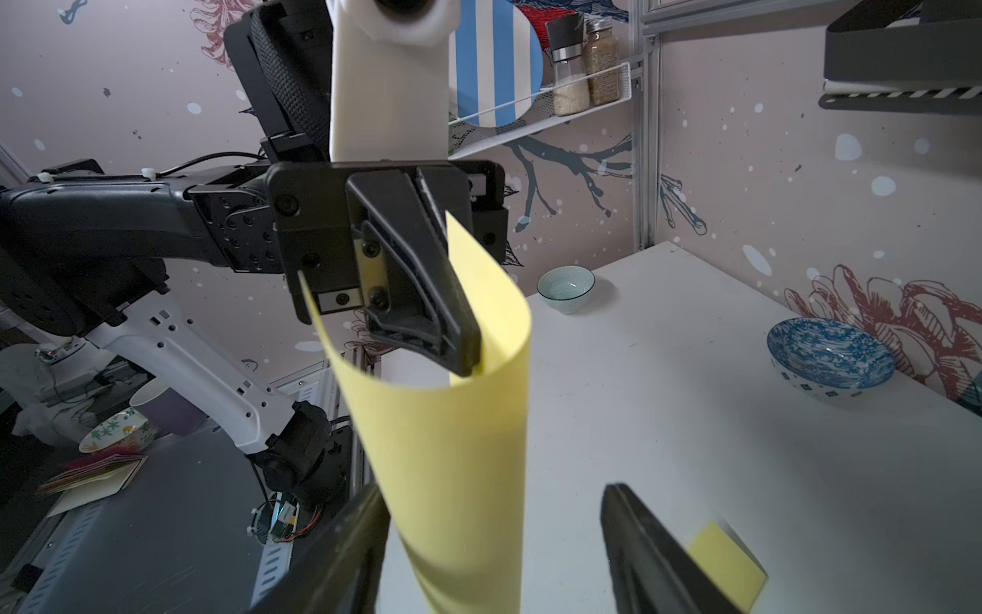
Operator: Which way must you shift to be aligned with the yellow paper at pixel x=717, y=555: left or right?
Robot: right
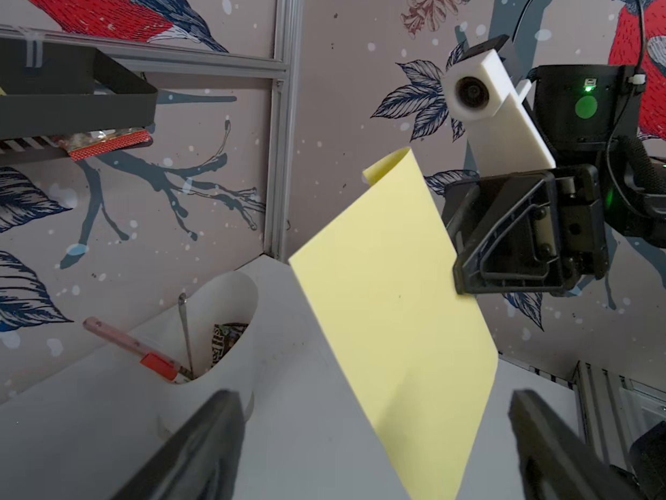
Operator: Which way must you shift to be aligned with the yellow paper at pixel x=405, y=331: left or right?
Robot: right
